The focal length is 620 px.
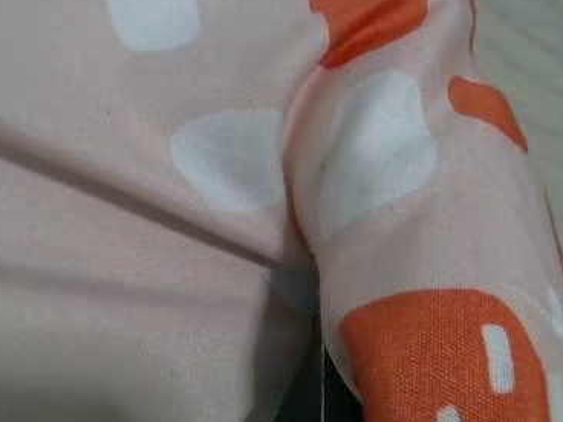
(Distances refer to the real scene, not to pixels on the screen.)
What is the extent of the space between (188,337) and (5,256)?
1.07 inches

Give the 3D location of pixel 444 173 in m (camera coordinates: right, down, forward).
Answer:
(0.022, -0.005, 0.082)

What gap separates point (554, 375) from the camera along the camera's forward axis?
0.207 feet

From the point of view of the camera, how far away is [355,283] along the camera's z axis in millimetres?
76

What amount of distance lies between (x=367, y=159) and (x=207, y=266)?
0.03m

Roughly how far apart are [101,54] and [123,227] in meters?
0.03

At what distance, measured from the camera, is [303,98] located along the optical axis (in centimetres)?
10.5

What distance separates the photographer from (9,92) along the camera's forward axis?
0.288 feet

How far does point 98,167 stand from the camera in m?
0.09

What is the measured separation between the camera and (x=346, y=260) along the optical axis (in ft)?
0.26

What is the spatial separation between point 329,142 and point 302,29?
2.4 cm

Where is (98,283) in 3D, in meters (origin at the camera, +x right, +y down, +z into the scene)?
(-0.025, 0.010, 0.089)

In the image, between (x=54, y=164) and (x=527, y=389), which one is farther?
(x=54, y=164)

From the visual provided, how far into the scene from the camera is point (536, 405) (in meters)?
0.06

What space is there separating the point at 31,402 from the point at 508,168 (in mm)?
71

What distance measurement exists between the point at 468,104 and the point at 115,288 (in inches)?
2.38

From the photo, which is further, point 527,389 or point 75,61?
point 75,61

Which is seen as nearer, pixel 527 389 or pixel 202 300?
pixel 527 389

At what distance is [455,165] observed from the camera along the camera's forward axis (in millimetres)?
83

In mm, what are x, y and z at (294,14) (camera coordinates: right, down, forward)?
(2, -34, 110)

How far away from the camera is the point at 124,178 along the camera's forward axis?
0.309 ft
